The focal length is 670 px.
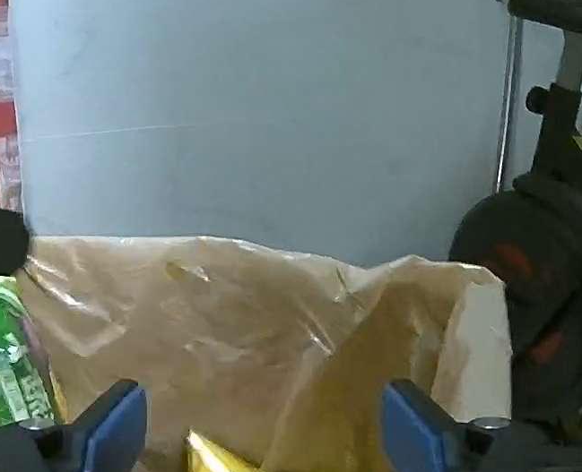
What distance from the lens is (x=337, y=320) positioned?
0.297 m

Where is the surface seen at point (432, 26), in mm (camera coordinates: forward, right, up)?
(1439, 323, 473)

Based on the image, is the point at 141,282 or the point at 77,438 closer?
the point at 77,438

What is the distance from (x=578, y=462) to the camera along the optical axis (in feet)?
0.266

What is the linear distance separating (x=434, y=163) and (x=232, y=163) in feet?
1.624

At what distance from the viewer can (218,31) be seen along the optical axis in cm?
121.3

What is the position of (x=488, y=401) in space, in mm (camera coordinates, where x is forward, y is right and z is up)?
(168, 52, -44)

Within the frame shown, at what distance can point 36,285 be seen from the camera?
35.0cm

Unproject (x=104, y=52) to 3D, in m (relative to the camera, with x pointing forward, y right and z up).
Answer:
(1.110, -0.325, 0.322)

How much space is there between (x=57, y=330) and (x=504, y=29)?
1.461m

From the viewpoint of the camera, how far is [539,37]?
149.9cm

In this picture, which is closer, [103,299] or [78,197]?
[103,299]

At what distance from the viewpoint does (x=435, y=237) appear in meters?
1.548

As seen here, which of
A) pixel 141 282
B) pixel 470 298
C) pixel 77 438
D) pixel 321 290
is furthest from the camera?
pixel 141 282

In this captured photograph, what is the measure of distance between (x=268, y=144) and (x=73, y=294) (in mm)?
990

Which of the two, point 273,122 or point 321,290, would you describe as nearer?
point 321,290

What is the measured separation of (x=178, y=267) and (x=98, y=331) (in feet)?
0.195

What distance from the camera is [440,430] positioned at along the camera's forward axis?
0.332 ft

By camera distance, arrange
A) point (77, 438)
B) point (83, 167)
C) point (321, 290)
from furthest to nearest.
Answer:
point (83, 167) → point (321, 290) → point (77, 438)

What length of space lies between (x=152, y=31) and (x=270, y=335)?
962 millimetres

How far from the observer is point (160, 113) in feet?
3.891

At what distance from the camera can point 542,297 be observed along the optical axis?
120.8 cm

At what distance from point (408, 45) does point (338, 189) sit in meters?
0.360
